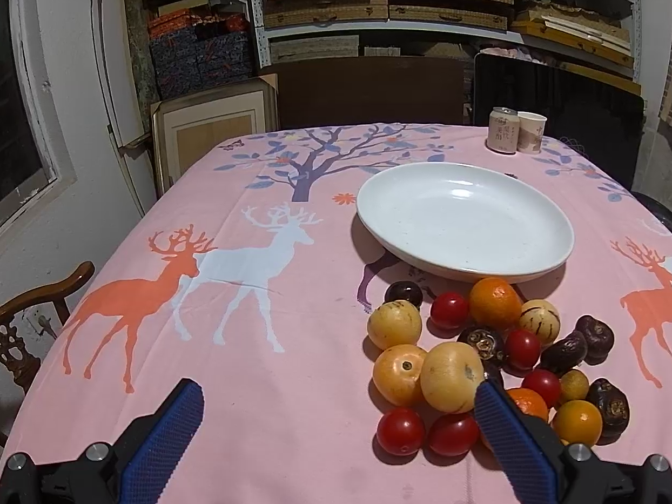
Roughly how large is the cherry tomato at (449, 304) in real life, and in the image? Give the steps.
True size ≈ 3.0 cm
Opposite edges: (449, 291), (449, 329)
Size in the image = 329 - 291 = 38 px
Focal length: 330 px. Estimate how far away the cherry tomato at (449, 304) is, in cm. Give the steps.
Distance = focal length · true size / size in the image = 330 · 3.0 / 38 = 26.1 cm
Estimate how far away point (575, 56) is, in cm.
97.5
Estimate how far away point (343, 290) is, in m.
0.309
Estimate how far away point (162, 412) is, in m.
0.082
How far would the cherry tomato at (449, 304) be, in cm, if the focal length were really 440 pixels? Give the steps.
Distance = focal length · true size / size in the image = 440 · 3.0 / 38 = 34.7 cm
